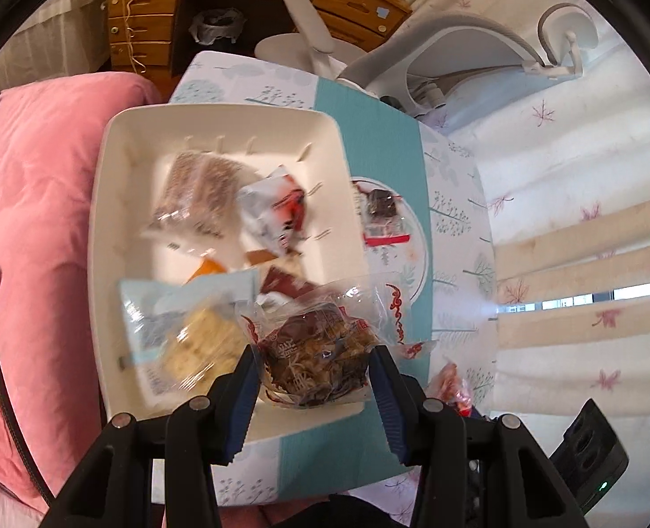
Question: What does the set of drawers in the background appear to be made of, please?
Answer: The drawers appear to be made of wood.

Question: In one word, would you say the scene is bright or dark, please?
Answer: Bright

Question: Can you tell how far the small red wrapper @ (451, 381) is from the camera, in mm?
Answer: roughly 159 millimeters

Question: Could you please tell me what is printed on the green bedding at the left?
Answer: The bedding at the left is pink rather than green, and it looks plain.

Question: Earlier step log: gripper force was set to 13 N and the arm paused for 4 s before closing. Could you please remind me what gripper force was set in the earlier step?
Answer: The gripper force was set to 13 N.

